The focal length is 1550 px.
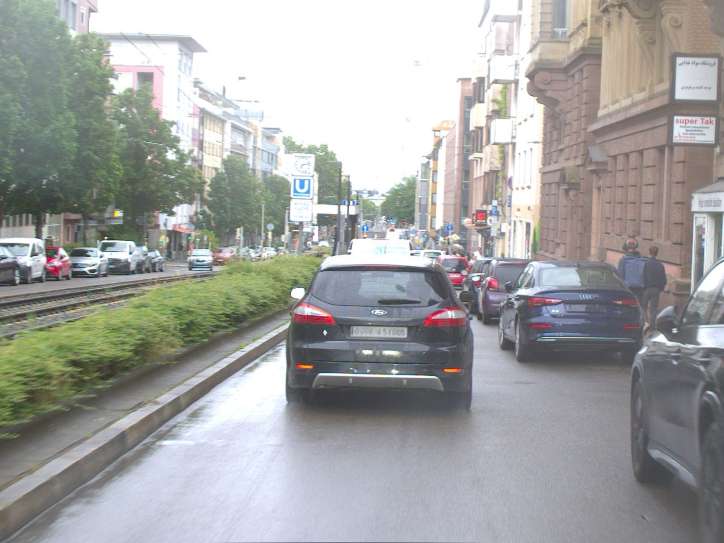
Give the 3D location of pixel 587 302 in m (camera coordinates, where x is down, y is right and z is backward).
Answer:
(0.42, 3.07, -21.16)

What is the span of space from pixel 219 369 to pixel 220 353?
1.94m

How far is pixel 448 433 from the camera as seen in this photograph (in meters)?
12.6

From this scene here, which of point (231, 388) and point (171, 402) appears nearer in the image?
point (171, 402)

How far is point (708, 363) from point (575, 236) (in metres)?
43.8

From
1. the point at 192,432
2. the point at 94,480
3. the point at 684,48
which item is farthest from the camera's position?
the point at 684,48

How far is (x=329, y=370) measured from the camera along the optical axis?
1381 cm

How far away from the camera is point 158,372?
14986 millimetres

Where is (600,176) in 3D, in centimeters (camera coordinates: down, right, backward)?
(-282, 710, -4626)

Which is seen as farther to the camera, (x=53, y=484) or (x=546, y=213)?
(x=546, y=213)

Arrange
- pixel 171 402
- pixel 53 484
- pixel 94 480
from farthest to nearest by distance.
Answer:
pixel 171 402 > pixel 94 480 > pixel 53 484

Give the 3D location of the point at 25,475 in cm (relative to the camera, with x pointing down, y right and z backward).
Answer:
(113, -187, -860)

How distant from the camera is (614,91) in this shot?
46.4 metres

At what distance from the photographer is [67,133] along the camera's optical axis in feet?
212

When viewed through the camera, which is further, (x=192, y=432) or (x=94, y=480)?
(x=192, y=432)

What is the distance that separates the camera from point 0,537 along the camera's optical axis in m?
7.61

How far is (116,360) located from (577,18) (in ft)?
138

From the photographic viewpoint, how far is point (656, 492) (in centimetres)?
974

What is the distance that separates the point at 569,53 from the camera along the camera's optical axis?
5103 cm

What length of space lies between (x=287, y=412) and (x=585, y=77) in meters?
38.1

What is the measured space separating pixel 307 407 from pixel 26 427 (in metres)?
4.19

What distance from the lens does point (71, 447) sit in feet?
31.7

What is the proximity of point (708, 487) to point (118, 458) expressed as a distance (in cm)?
409
